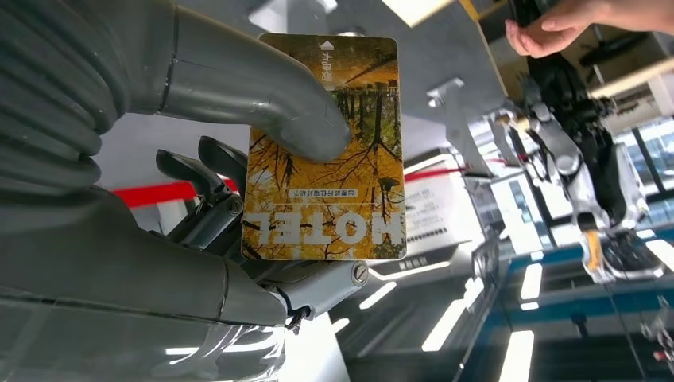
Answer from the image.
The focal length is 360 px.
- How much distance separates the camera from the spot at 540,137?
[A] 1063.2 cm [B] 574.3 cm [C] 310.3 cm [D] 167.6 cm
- D
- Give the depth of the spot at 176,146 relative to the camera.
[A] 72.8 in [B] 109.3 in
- B
